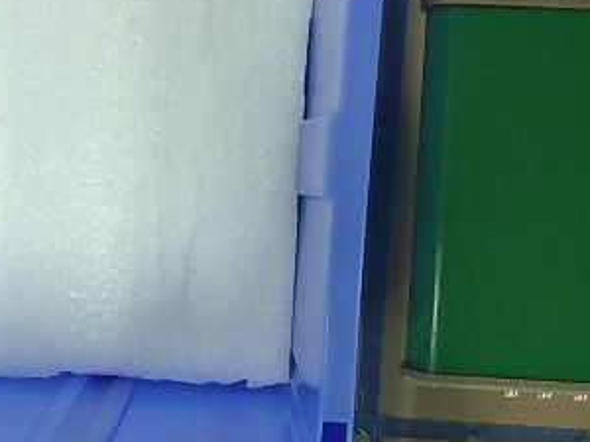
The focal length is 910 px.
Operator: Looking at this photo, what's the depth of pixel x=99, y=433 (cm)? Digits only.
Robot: 34.2
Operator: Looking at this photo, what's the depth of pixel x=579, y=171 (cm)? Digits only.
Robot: 37.6
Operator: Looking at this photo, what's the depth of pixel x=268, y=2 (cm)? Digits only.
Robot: 40.2
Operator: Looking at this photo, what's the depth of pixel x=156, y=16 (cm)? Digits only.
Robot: 39.8
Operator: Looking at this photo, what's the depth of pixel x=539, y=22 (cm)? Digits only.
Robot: 37.1
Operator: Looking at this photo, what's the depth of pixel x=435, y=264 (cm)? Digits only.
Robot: 37.4
